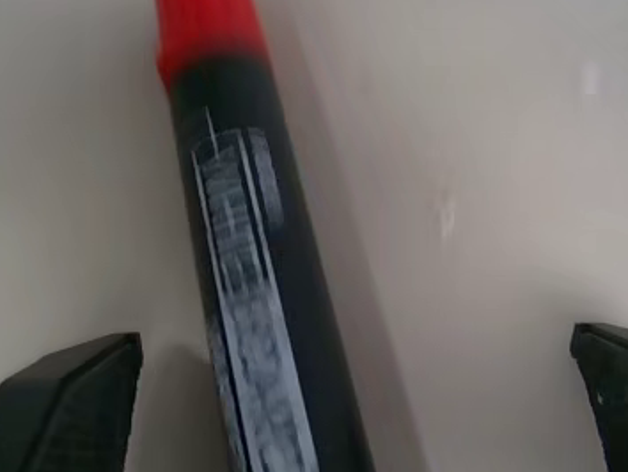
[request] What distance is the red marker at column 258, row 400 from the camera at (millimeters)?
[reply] 86 mm, roughly.
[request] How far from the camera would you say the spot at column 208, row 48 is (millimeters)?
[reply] Roughly 109 mm from the viewpoint.
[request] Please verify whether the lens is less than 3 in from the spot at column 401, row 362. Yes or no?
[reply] no
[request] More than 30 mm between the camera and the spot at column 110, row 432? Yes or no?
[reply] yes
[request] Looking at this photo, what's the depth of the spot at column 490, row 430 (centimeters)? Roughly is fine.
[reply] Approximately 10 cm.
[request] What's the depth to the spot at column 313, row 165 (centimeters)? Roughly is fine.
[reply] Its depth is about 12 cm.
